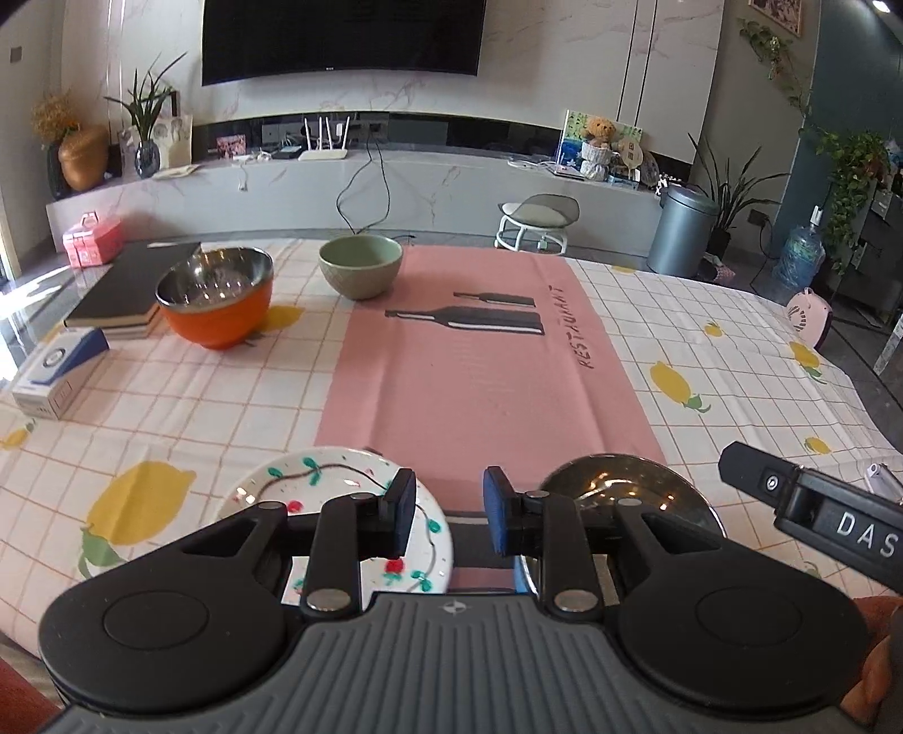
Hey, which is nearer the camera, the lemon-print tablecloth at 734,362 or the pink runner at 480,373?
The pink runner sits closer.
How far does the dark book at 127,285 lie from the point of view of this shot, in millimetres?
About 417 millimetres from the camera.
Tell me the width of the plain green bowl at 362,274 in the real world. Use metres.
Around 0.088 metres across.
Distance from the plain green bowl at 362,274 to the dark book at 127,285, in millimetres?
Best guess: 326 millimetres.
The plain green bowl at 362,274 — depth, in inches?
Maybe 16.8 inches.
